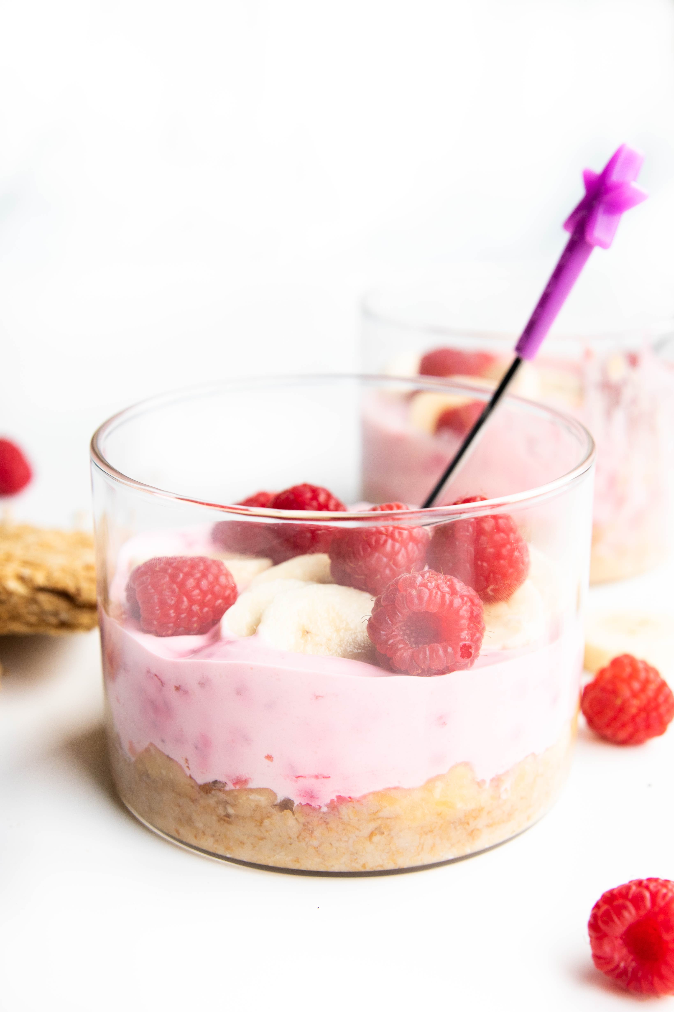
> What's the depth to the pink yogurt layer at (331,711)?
28.8 centimetres.
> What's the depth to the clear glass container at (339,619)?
29.4 centimetres.
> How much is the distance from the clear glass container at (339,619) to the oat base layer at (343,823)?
3.7 centimetres.
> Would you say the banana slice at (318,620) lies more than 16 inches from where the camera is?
No.
